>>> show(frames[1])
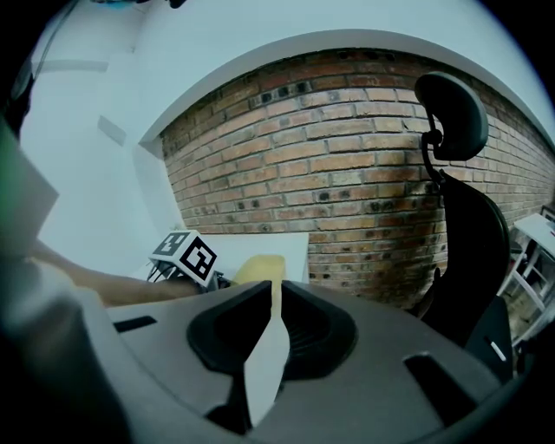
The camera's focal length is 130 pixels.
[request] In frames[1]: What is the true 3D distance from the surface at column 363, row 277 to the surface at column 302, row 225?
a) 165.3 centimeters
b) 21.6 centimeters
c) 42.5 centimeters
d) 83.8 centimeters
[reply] c)
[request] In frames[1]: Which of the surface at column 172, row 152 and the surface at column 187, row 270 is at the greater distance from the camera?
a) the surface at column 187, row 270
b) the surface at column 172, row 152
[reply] b)
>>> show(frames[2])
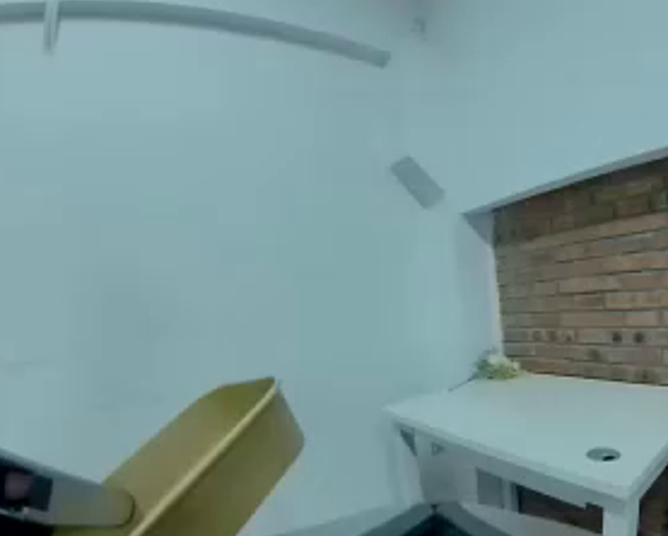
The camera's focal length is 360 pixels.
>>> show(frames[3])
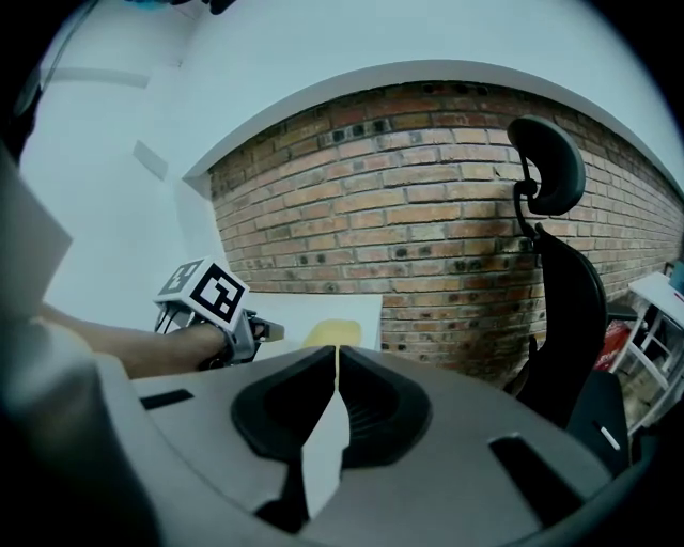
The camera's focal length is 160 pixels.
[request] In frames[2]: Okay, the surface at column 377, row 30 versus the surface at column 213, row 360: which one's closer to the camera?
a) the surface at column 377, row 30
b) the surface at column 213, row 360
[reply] b)
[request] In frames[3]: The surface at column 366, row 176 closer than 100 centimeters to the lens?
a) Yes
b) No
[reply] a)
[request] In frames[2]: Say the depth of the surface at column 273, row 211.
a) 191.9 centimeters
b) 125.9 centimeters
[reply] b)
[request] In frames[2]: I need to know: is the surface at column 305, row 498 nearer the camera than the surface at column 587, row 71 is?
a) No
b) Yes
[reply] a)
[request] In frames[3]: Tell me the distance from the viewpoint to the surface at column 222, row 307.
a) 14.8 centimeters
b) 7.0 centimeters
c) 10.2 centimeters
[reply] a)
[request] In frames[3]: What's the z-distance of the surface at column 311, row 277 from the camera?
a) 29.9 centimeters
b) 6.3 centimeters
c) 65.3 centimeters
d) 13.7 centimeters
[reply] c)
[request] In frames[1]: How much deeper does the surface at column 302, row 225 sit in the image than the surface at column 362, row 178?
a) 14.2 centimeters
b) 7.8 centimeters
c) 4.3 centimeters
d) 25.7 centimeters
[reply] a)
